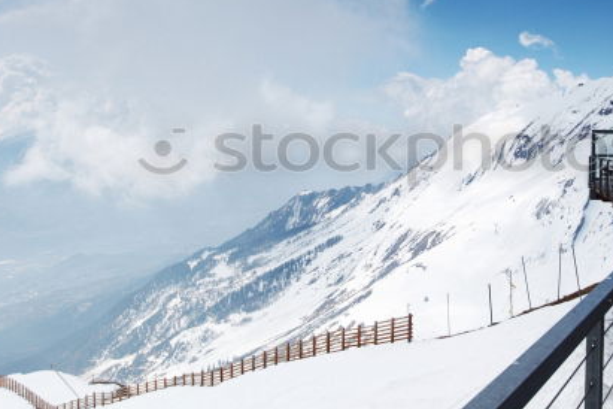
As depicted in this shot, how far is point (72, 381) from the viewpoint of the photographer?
71.2 meters

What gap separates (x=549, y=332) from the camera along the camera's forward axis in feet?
6.65

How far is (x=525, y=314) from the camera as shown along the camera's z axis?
57.3ft

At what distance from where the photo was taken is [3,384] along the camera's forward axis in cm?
4625

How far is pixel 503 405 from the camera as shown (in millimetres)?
1411

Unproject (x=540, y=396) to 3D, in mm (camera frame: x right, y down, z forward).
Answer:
(3744, 2988, 9886)

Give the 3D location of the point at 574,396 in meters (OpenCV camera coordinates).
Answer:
(4.05, 2.83, 9.29)

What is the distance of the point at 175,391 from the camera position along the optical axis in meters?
24.8

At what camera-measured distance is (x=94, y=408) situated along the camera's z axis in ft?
96.6

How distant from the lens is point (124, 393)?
32.8 m

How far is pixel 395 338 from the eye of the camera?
2431cm
